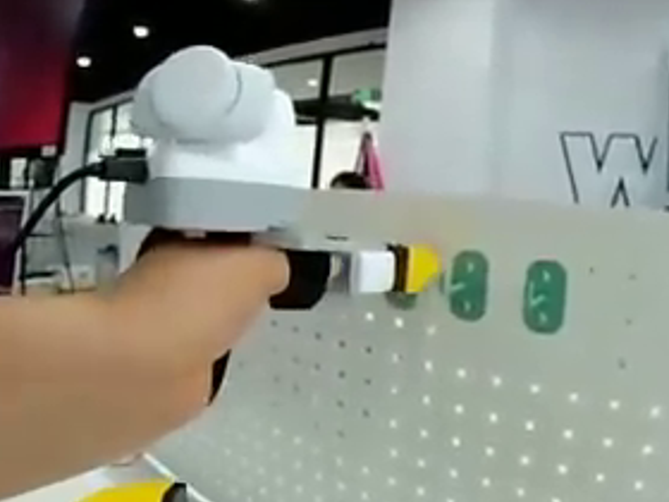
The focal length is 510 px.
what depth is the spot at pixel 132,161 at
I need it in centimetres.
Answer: 19.8 cm
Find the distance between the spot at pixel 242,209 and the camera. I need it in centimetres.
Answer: 20.1 cm
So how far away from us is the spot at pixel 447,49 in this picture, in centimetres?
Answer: 267.0 cm
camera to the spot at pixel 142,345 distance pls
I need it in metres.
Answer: 0.168 m
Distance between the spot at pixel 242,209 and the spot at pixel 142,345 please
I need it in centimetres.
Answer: 6.7 cm
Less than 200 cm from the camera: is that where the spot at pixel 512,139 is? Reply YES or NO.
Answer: NO
